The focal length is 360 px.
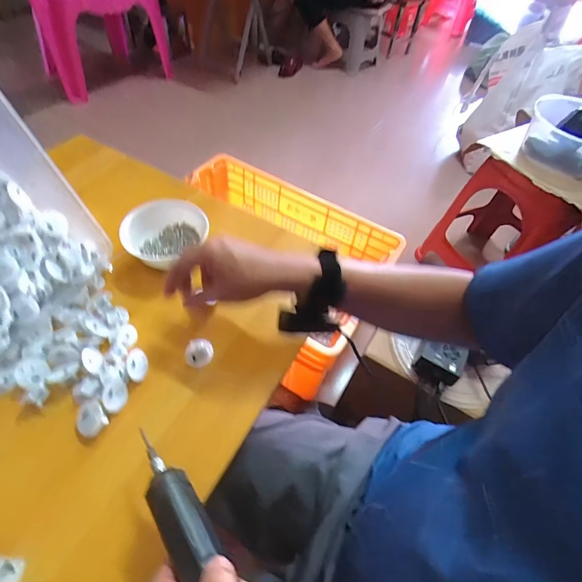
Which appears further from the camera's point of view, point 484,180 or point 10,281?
point 484,180

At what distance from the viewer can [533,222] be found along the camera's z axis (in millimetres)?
876

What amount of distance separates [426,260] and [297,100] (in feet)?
4.05

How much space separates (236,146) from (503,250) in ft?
5.17

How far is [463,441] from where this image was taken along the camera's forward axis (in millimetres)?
315

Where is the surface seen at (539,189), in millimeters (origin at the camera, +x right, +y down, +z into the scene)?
(555, -227, 801)

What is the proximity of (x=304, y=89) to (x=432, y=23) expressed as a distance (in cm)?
78.7

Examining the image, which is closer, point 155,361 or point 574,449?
point 574,449

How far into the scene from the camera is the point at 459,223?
4.150 ft

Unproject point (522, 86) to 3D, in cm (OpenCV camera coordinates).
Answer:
(85.2, -75.5, 131.7)

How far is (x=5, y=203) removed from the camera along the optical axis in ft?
1.37

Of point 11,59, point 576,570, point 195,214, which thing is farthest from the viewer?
point 11,59

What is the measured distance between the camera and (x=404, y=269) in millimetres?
404

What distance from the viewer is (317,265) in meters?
0.39

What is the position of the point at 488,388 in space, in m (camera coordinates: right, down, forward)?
(0.341, 0.168, 0.622)

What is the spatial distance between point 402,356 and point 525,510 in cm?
45.8

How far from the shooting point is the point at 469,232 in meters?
1.29

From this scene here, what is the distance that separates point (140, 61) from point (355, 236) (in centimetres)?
166.5

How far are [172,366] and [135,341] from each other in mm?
58

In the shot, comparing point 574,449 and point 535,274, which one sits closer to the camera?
point 574,449

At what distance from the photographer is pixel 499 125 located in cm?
128.3

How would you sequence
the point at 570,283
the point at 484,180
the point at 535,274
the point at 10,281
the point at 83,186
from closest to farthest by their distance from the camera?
the point at 570,283
the point at 535,274
the point at 10,281
the point at 83,186
the point at 484,180

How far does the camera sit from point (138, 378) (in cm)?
40.4
